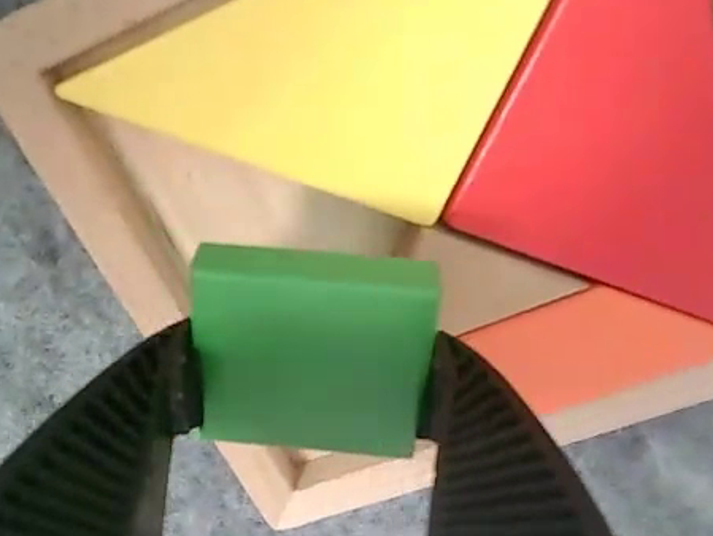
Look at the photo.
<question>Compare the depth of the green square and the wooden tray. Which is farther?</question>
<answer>The wooden tray.</answer>
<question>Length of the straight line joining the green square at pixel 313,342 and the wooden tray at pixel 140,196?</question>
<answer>46 mm.</answer>
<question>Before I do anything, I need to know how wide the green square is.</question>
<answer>38 mm.</answer>
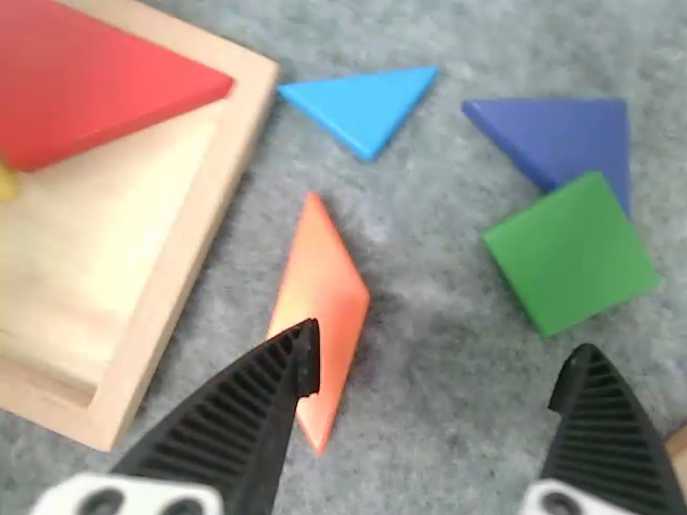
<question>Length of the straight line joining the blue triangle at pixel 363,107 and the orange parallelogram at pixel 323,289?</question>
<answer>55 mm.</answer>
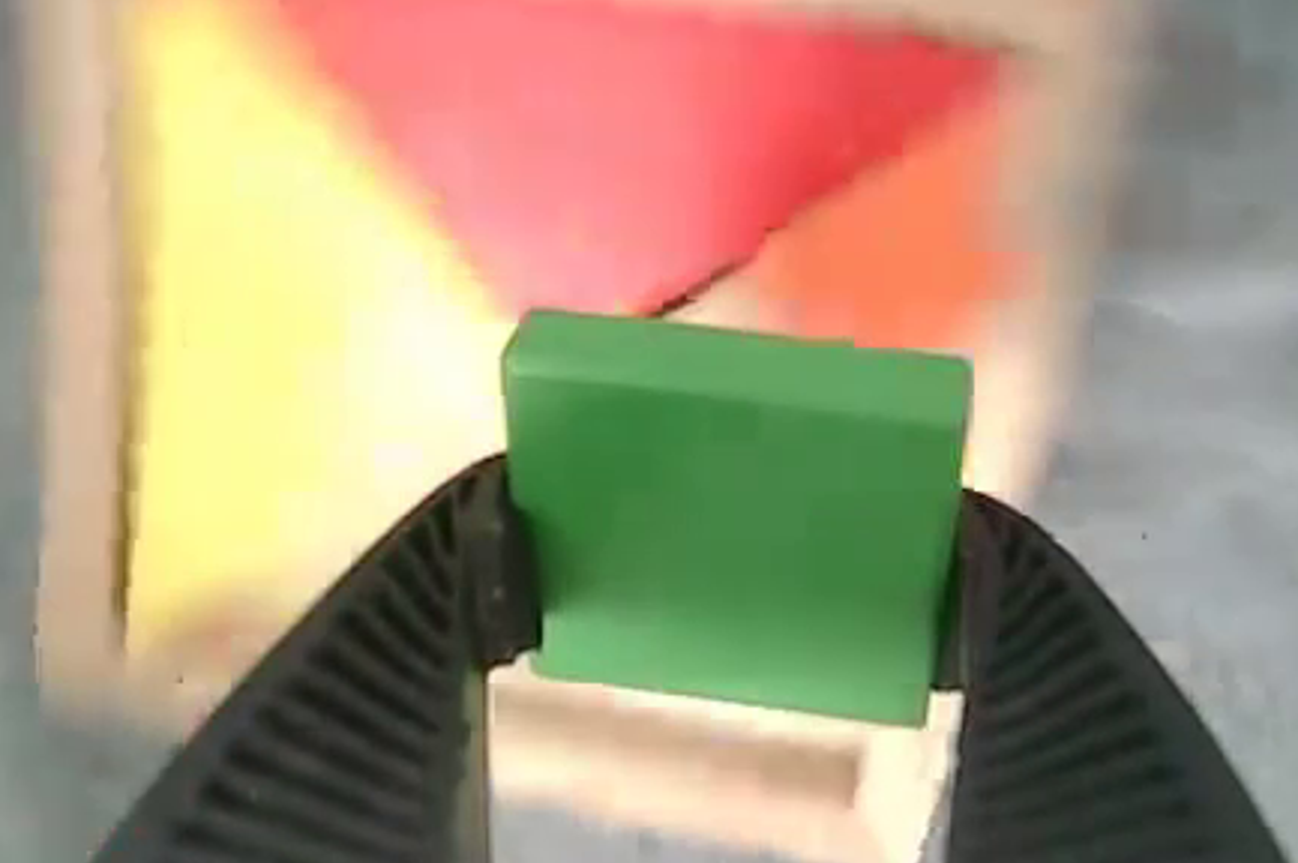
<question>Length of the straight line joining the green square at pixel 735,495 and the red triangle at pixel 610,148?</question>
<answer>60 mm.</answer>
